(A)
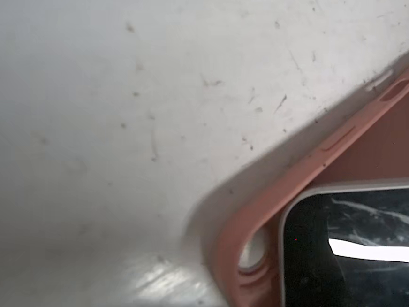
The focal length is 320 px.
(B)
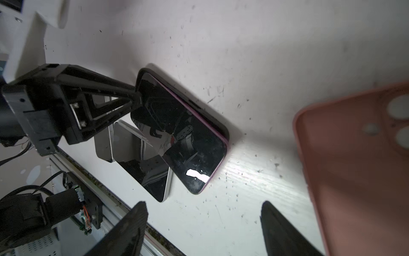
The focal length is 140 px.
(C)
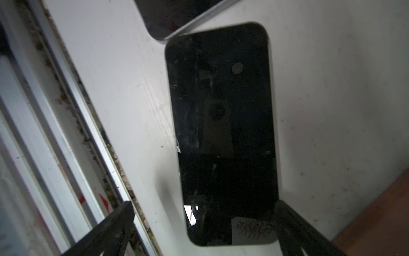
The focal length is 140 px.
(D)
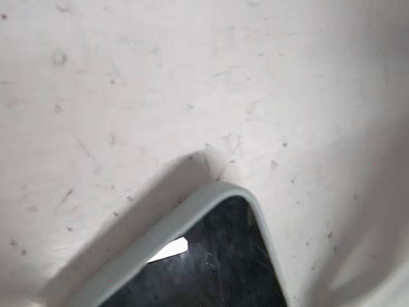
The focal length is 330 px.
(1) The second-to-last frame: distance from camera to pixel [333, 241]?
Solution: 11.0 centimetres
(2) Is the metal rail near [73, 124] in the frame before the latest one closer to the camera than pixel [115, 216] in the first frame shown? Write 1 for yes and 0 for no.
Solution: 0
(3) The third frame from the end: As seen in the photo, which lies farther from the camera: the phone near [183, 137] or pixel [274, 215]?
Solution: the phone near [183, 137]
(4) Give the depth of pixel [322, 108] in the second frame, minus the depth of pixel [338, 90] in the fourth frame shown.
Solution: -6.1 centimetres
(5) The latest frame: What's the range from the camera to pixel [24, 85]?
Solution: 7.2 centimetres
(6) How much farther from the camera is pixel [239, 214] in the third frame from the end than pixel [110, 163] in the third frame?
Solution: 2.5 centimetres
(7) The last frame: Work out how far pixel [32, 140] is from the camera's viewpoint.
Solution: 7.4 centimetres
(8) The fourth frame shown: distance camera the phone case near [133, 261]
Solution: 8.9 centimetres
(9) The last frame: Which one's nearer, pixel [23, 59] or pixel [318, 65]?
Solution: pixel [23, 59]
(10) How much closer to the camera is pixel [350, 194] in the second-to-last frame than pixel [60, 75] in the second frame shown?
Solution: 3.5 centimetres
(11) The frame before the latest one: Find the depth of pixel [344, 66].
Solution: 9.7 centimetres
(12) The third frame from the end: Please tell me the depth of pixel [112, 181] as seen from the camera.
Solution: 29.9 centimetres
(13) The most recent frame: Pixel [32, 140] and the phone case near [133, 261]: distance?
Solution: 4.1 centimetres
